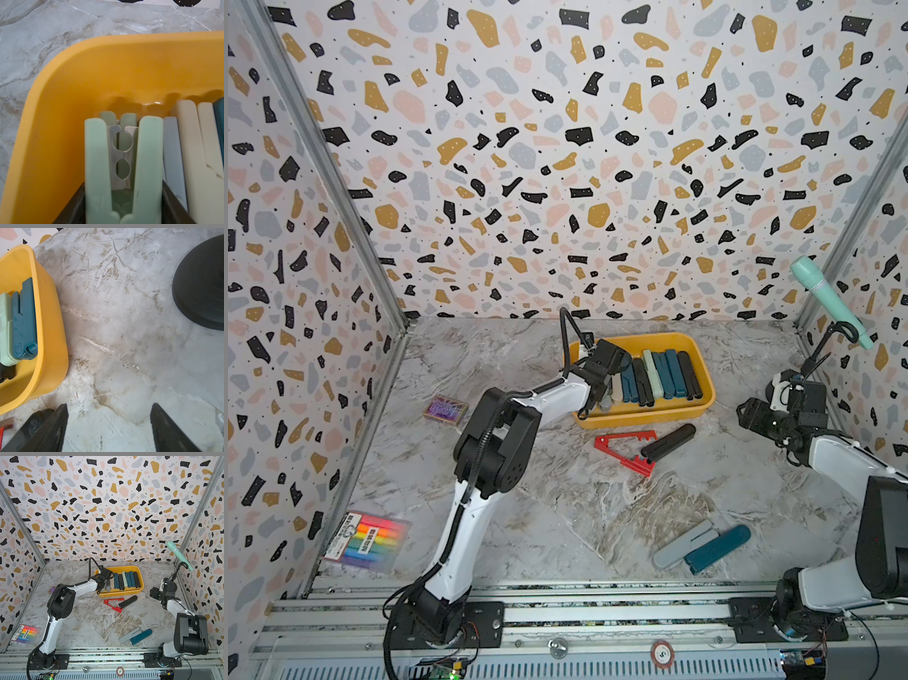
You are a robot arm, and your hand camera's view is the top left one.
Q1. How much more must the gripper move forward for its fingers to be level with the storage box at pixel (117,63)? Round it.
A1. Around 2 inches forward.

